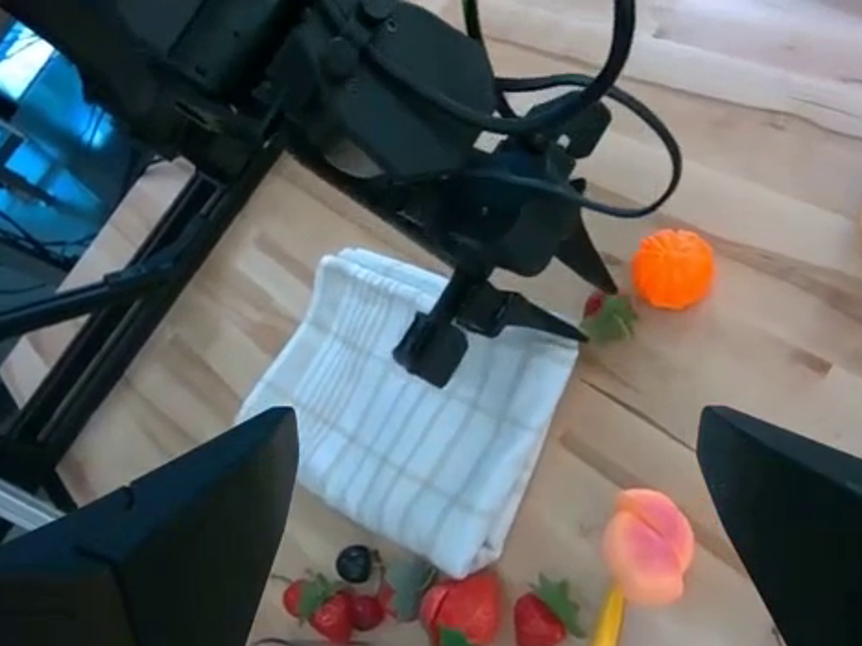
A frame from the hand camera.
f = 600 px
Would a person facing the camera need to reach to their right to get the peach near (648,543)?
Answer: no
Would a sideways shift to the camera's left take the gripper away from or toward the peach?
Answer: away from
